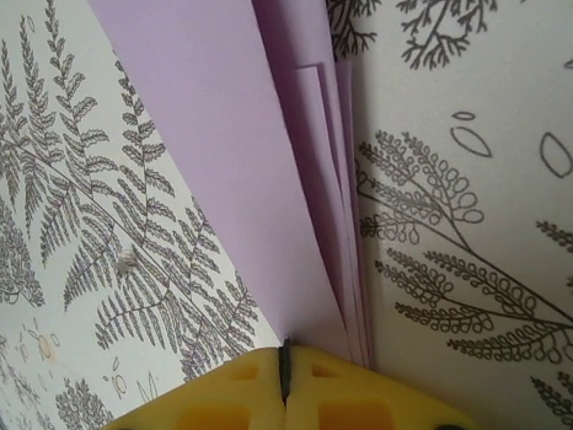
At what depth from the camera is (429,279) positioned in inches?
2.88

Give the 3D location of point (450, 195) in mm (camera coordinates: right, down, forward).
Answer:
(23, -3, 68)

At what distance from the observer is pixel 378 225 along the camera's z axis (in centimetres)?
7.7

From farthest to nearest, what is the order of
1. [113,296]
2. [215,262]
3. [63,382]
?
[63,382] → [113,296] → [215,262]

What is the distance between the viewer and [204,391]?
7.4 centimetres

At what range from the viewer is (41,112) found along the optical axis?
0.471 ft

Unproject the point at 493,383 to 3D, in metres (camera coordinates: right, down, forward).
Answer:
(0.030, 0.024, 0.071)

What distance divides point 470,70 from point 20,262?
0.596ft

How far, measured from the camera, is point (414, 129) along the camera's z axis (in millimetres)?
68

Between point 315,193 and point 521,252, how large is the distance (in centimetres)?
3.2

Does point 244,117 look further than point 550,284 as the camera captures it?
Yes

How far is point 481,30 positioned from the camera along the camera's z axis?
0.059 metres

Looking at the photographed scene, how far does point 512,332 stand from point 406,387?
0.72 inches

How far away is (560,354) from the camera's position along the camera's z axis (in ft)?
0.208

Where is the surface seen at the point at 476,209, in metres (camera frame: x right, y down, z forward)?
(0.026, -0.001, 0.066)

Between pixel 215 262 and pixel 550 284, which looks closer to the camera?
pixel 550 284

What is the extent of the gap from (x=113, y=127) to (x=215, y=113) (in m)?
0.044

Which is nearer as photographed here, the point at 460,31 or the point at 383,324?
the point at 460,31

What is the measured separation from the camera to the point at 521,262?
64 millimetres

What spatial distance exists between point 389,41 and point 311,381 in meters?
0.053

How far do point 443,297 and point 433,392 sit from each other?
1.7 centimetres

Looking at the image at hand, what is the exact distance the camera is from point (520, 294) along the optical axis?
2.55 inches

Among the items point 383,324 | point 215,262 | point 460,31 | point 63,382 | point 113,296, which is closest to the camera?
point 460,31
